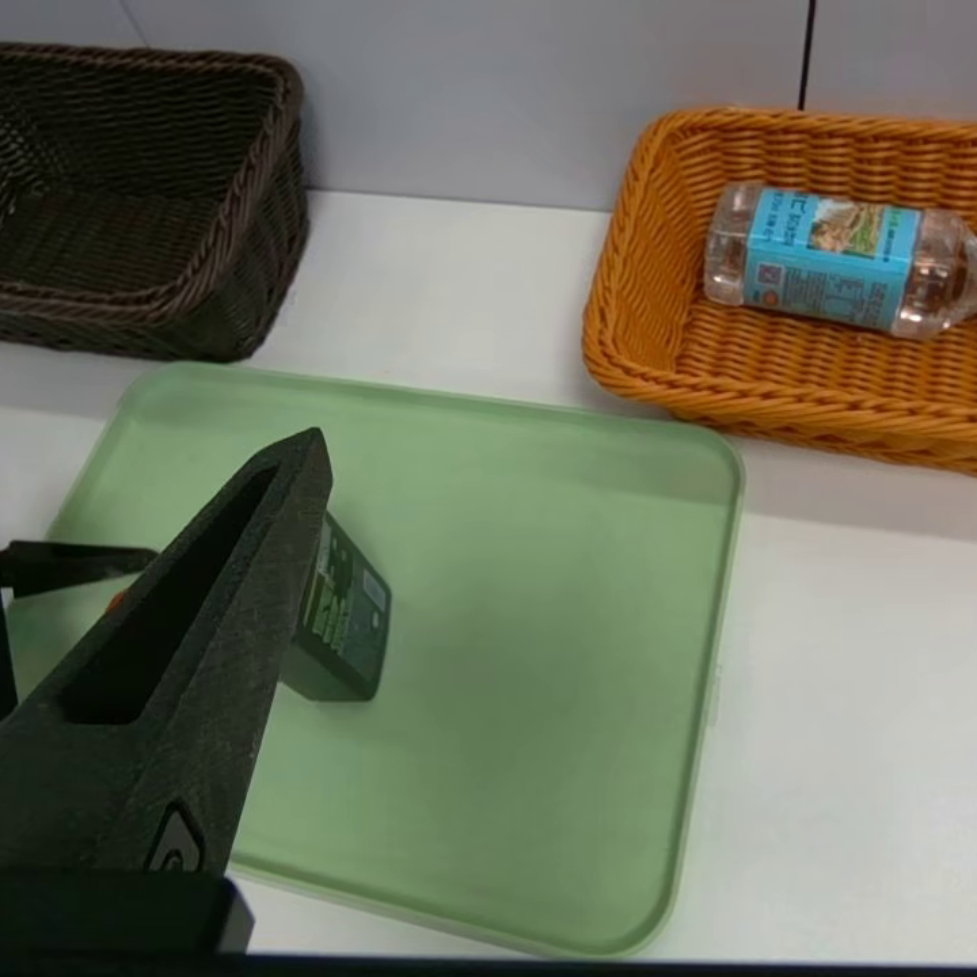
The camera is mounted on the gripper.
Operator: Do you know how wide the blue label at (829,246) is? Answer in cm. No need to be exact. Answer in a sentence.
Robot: From the image, the width of the blue label at (829,246) is estimated at 8 centimetres.
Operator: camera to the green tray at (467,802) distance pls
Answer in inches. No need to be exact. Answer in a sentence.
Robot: In this image, the depth of the green tray at (467,802) is roughly 16 inches.
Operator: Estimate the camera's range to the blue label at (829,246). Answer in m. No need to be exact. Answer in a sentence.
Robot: From the viewpoint of this photo, the blue label at (829,246) is 0.46 metres away.
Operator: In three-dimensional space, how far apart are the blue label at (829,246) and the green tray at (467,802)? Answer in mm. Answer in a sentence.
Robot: The distance separating the blue label at (829,246) and the green tray at (467,802) is roughly 334 millimetres.
